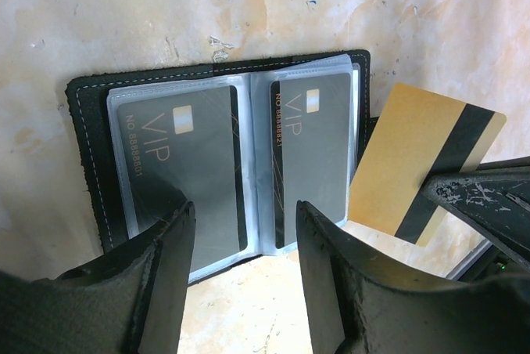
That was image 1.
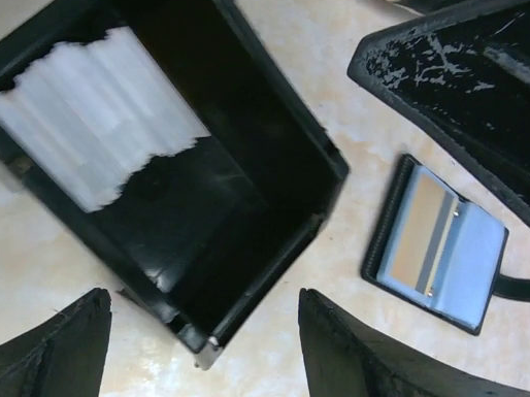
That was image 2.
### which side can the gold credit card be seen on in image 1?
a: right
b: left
a

